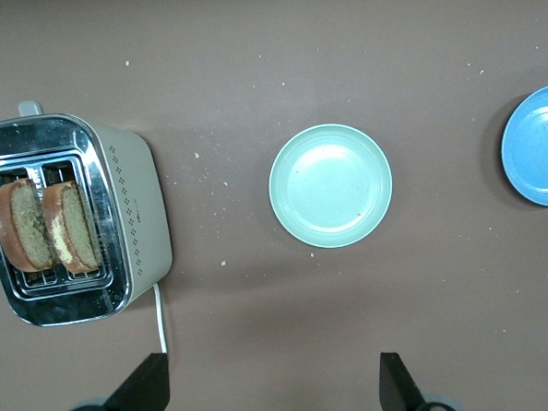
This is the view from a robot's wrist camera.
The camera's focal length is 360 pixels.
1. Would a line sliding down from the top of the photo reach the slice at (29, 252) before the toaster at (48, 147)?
No.
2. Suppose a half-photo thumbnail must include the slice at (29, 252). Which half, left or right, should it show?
Left.
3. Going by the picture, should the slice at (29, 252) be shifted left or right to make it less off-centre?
Right.
